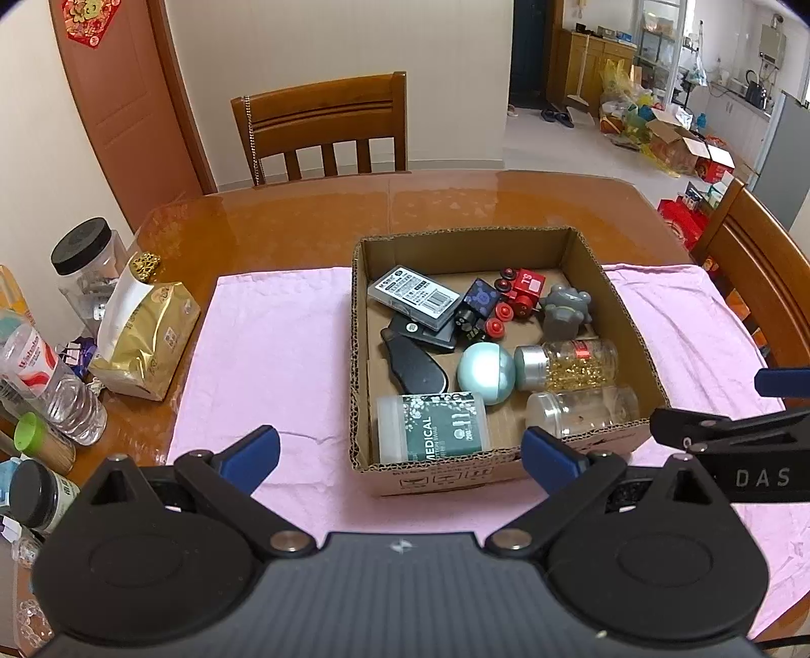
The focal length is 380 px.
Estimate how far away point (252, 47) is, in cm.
137.4
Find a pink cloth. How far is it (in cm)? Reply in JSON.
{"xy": [263, 334], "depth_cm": 39.8}
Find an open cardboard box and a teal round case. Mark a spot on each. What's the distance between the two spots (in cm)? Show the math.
Open cardboard box: pixel (628, 324), depth ≈ 29.9 cm
Teal round case: pixel (485, 372), depth ≈ 31.1 cm
Difference in the image plane ≈ 14.2 cm
Depth difference = 31.1 - 29.9 = 1.2 cm
Straight-line distance = sqrt(difference in the image plane^2 + depth difference^2) = sqrt(14.2^2 + 1.2^2) = 14.3 cm
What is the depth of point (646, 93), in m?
2.45
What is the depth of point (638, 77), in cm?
250.4
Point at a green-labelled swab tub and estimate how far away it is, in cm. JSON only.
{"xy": [430, 427], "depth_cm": 26.8}
